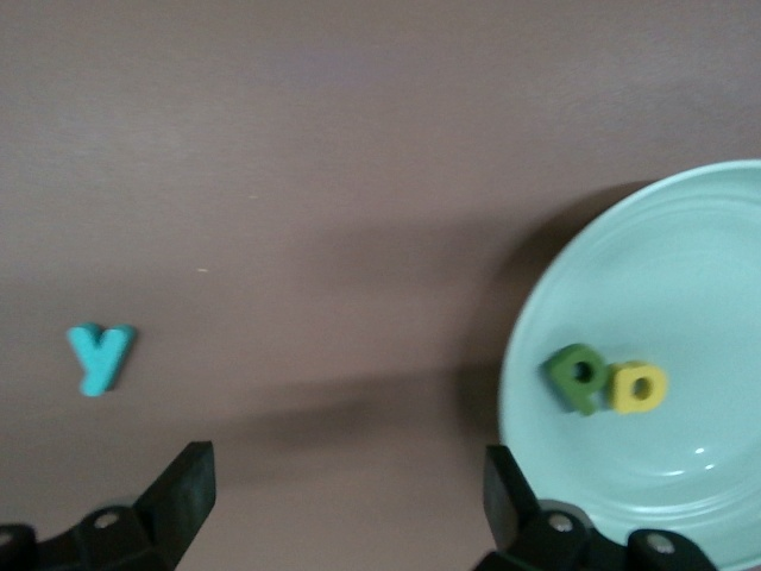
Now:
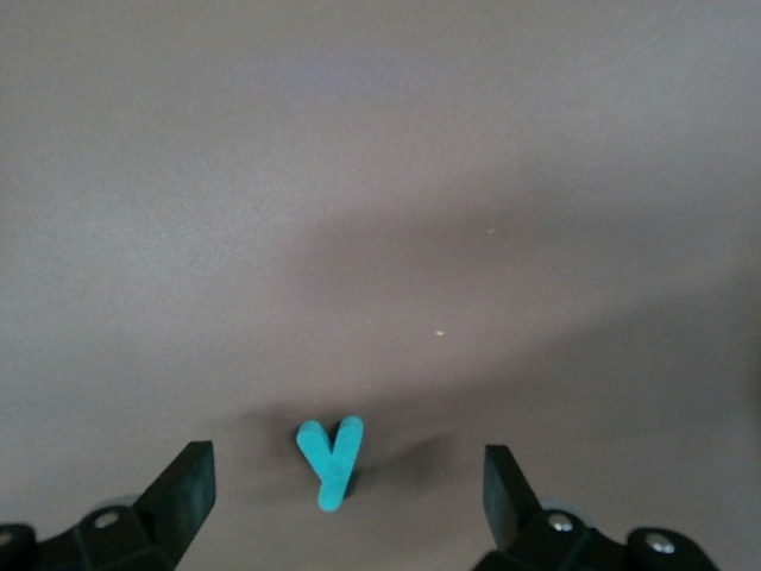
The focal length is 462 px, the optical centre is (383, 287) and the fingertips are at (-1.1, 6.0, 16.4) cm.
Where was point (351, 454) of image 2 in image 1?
[117, 354]
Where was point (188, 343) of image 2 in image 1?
out of view
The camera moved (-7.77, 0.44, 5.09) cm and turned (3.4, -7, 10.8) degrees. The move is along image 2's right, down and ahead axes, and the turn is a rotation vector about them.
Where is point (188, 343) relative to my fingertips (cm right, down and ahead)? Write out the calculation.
In image 1: out of view, so can't triangulate
Depth by eye ≈ 16.7 cm
Right of the camera = (x - centre x) * depth / focal length = (188 - 383) * 16.7 / 462 = -7.0 cm
Down from the camera = (y - centre y) * depth / focal length = (343 - 287) * 16.7 / 462 = 2.0 cm
Offset = (right, down, depth) - fingertips = (-7.0, 2.0, 16.7) - (-1.1, 6.0, 16.4) = (-5.9, -4.0, 0.3) cm
Between the fingers? no
